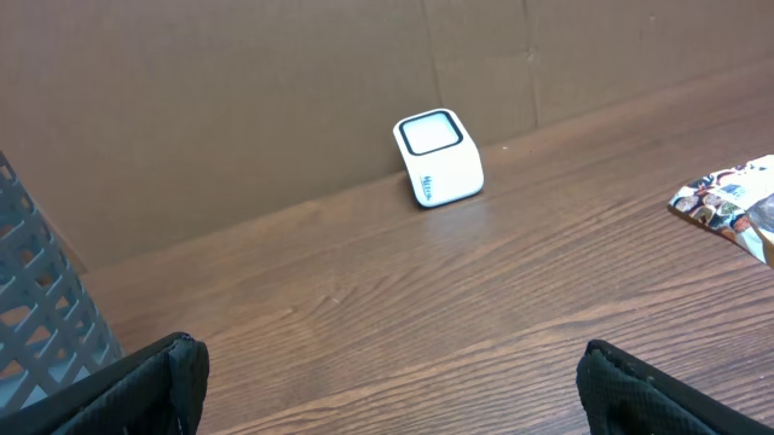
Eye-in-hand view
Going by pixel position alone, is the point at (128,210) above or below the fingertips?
In the shot, the point at (128,210) is above the fingertips.

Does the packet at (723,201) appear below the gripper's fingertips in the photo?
No.

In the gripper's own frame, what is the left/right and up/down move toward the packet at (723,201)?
The in-plane displacement from the gripper axis to the packet at (723,201) amounts to 288 mm right and 61 mm down.

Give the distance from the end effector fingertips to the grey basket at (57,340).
288 mm, roughly.

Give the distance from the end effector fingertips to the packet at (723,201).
378 mm, roughly.

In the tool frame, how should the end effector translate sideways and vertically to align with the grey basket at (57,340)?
The gripper should go 226 mm left and 119 mm down.

